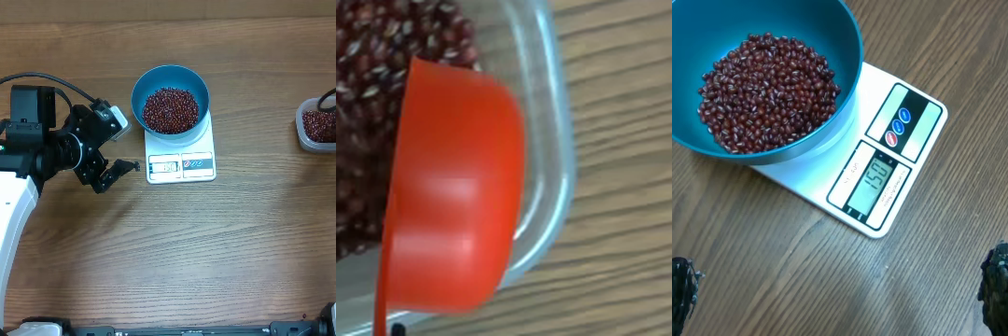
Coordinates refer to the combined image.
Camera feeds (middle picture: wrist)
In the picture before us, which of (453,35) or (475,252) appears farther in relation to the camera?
(453,35)

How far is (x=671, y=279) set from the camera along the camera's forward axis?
0.993 ft

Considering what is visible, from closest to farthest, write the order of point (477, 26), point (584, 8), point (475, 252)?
point (475, 252) < point (477, 26) < point (584, 8)

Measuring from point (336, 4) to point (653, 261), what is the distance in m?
0.18

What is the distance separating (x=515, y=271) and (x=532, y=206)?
2.2 centimetres

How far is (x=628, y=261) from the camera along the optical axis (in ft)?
0.96

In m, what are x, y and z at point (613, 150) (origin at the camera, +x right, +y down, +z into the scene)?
(0.046, -0.007, 0.285)

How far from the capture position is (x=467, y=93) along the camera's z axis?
15.4cm

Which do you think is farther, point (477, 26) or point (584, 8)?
point (584, 8)

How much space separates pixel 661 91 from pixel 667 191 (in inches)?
1.76

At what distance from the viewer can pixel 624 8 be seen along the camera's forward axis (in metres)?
0.28

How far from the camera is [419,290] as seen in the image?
0.488 ft

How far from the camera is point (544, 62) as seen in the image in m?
0.19

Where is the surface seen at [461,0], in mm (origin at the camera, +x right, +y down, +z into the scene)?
(-15, -54, 209)

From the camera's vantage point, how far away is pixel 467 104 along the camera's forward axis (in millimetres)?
152

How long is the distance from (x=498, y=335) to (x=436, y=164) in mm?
152

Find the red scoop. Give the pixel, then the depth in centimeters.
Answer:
(456, 187), 14.4 centimeters

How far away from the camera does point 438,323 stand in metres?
0.27
